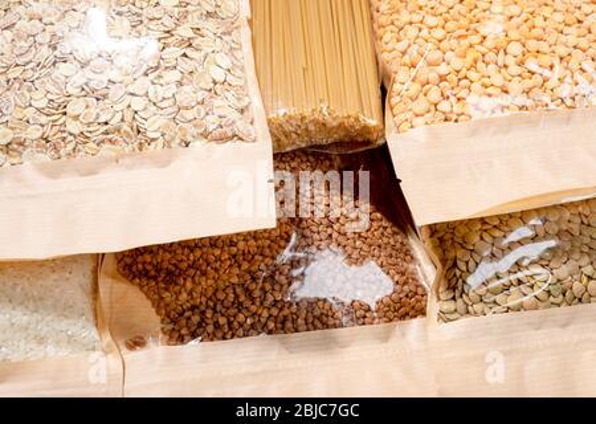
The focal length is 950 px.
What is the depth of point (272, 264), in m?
0.393
